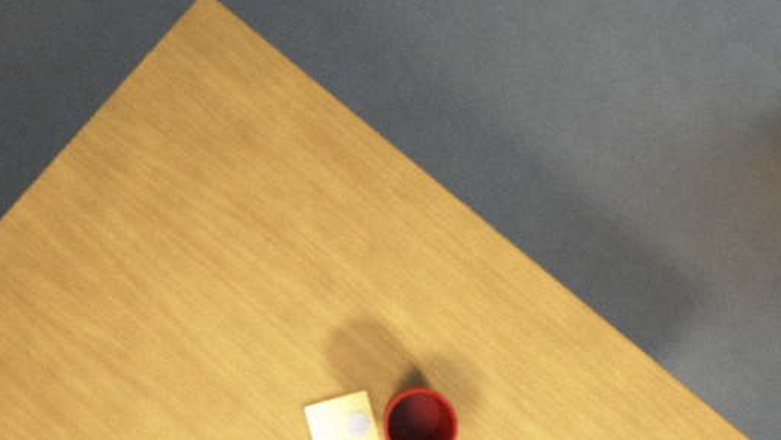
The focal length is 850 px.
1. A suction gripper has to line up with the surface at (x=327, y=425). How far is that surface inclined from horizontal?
1 degree.
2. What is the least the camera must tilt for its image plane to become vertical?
84 degrees.
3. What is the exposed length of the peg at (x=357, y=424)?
0.3 in.
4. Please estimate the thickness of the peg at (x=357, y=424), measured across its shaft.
1.3 in.
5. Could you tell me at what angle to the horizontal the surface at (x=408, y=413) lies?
0 degrees.
